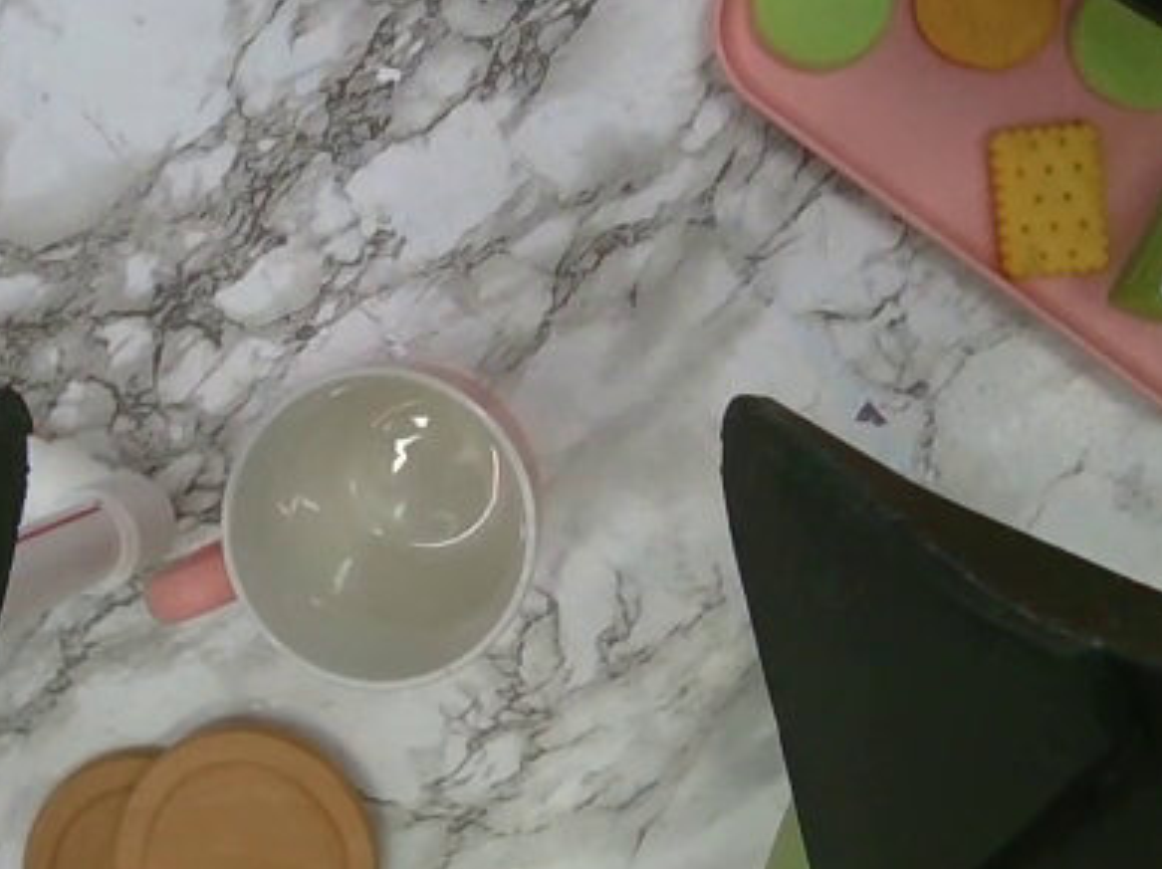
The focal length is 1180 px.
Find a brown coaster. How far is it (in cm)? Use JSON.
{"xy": [246, 843], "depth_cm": 39.0}
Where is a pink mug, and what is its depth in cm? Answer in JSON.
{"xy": [377, 500], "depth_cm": 39.4}
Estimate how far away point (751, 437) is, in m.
0.137
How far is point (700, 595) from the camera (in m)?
0.387
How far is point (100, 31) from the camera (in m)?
0.421
